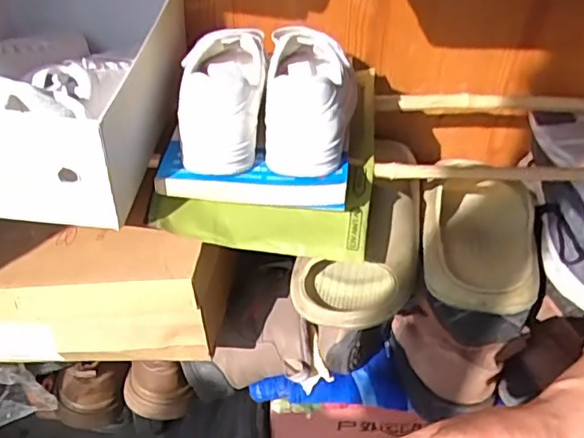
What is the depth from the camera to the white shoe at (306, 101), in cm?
50.1
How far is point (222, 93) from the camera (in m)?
0.46
